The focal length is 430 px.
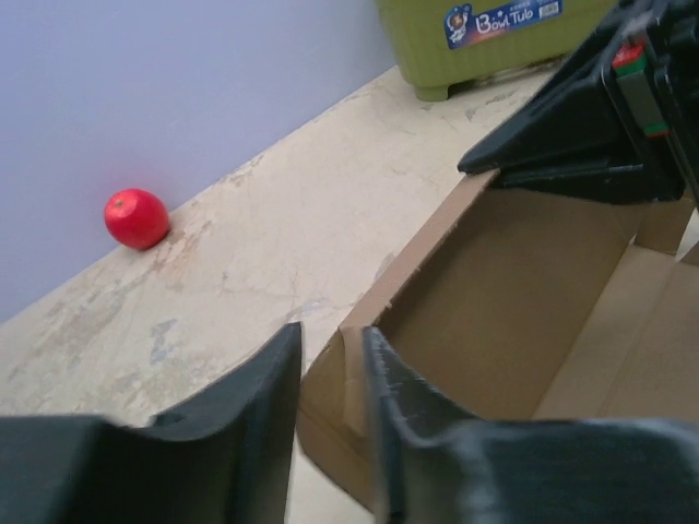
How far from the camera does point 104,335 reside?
1.533ft

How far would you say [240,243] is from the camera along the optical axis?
492 mm

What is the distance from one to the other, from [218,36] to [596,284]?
55.0 centimetres

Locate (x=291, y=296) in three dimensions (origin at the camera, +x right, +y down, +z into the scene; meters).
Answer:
(-0.061, 0.029, 0.397)

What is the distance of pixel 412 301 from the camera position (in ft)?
0.581

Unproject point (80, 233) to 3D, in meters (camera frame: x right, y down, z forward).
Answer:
(-0.385, -0.045, 0.587)

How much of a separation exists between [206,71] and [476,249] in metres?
0.526

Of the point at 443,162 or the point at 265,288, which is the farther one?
the point at 443,162

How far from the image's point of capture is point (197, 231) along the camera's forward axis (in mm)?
555

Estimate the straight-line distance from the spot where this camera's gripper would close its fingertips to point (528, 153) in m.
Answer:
0.108

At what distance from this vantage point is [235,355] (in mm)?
371

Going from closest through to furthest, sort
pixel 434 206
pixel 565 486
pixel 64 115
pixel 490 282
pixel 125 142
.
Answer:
pixel 565 486
pixel 490 282
pixel 434 206
pixel 64 115
pixel 125 142

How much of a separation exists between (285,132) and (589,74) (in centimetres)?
57.1

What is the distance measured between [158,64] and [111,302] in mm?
309

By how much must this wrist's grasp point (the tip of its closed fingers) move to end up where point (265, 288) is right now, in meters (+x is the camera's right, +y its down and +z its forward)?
(-0.081, -0.002, 0.270)

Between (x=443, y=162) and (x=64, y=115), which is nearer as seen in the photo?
(x=443, y=162)

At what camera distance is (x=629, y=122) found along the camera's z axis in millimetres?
138

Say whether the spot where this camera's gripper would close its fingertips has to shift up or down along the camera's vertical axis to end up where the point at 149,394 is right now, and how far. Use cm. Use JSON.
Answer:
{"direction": "down", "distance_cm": 9.1}

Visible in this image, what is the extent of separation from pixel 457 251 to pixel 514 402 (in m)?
0.090

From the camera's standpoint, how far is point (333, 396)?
133 millimetres

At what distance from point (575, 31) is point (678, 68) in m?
0.406

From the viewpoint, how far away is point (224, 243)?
50.6 centimetres

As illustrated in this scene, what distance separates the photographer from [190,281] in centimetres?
47.8

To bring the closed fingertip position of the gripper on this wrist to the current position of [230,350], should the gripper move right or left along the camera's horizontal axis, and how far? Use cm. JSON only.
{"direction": "left", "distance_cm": 10.3}

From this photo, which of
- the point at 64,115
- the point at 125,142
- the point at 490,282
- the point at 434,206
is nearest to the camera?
the point at 490,282

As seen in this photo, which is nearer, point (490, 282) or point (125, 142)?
point (490, 282)

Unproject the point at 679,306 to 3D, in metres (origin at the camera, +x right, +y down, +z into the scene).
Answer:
(0.193, 0.024, 0.251)
